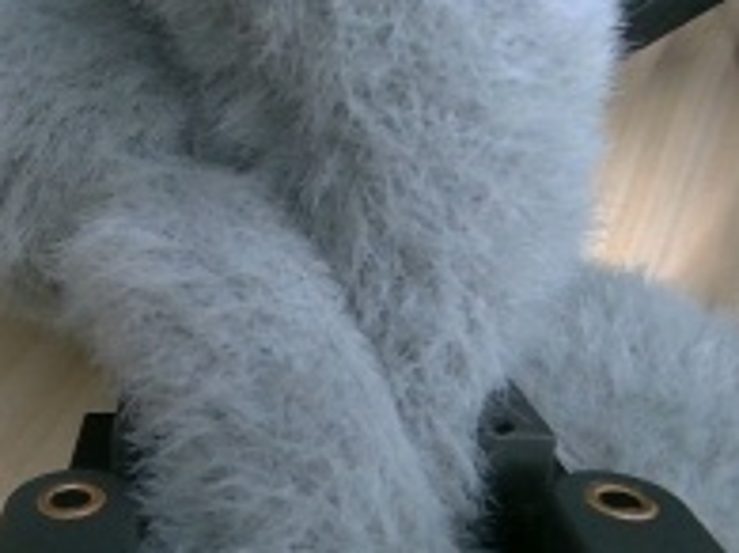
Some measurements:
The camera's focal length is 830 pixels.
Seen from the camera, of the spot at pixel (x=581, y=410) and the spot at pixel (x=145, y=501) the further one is the spot at pixel (x=581, y=410).
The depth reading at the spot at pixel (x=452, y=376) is 3.2 inches.
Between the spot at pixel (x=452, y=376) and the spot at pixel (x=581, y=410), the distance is 0.9 inches.
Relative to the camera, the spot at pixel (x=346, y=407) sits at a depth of 2.8 inches.
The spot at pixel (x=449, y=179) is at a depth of 3.0 inches.
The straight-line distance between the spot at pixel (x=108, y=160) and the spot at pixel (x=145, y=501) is 1.3 inches.
